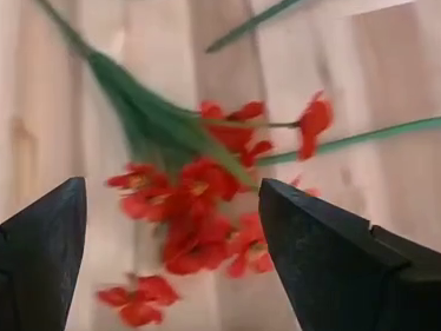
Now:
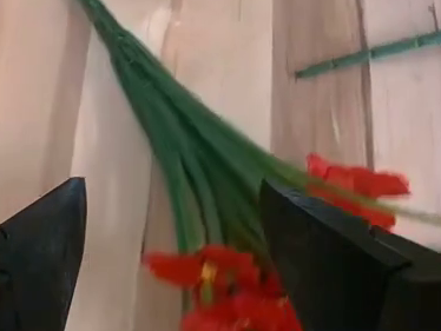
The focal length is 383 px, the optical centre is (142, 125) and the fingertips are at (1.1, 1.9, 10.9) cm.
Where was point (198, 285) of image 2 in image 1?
[132, 186]
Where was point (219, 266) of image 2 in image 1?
[144, 174]
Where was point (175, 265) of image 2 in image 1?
[119, 179]
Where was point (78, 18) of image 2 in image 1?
[74, 55]
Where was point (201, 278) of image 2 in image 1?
[133, 183]
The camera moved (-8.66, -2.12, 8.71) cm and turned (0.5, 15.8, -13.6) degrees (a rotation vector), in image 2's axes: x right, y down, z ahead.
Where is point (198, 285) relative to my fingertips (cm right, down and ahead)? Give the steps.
Same point in image 1: (132, 186)
Lens distortion: small
With the camera's turn undone = (132, 186) rotated by (-0.5, -15.8, 13.6) degrees = (8, 175)
Disparity in x = 8 − 198 = -190 px
Pixels from centre = 8 − 142 = -134 px
Depth = (focal length × move right − pixels from centre × move ahead) / disparity = (383 × (-8.66) − (-134) × 8.71) / (-190) = (-3316.78 − (-1167.14)) / (-190) = -2149.64 / (-190) = 11.3 cm
Right of the camera = (x − centre x) × depth / focal length = (198 − 142) × 11.3 / 383 = 1.7 cm
Down from the camera = (y − centre y) × depth / focal length = (285 − 125) × 11.3 / 383 = 4.7 cm
Offset = (right, down, depth) − fingertips = (1.7, 4.7, 11.3) − (1.1, 1.9, 10.9) = (0.6, 2.8, 0.4) cm
Would closing now pinch that exact spot? no
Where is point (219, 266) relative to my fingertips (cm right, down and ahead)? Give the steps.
Same point in image 1: (144, 174)
Lens distortion: small
With the camera's turn undone = (144, 174) rotated by (-0.5, -15.8, 13.6) degrees = (24, 166)
Disparity in x = 24 − 219 = -195 px
Pixels from centre = 24 − 142 = -118 px
Depth = (focal length × move right − pixels from centre × move ahead) / disparity = (383 × (-8.66) − (-118) × 8.71) / (-195) = (-3316.78 − (-1027.78)) / (-195) = -2289 / (-195) = 11.7 cm
Right of the camera = (x − centre x) × depth / focal length = (219 − 142) × 11.7 / 383 = 2.4 cm
Down from the camera = (y − centre y) × depth / focal length = (266 − 125) × 11.7 / 383 = 4.3 cm
Offset = (right, down, depth) − fingertips = (2.4, 4.3, 11.7) − (1.1, 1.9, 10.9) = (1.3, 2.4, 0.8) cm
Would closing now pinch that exact spot? no
